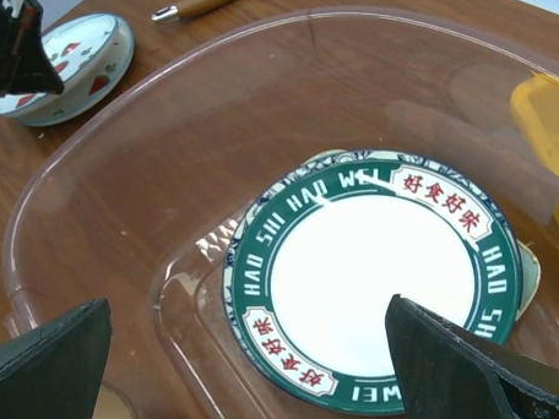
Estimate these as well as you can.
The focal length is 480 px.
the green-rimmed plate at [362, 227] distance along gripper axis: 0.175 m
gripper lateral delta to the green-rimmed plate at [362, 227]: Right 0.088 m
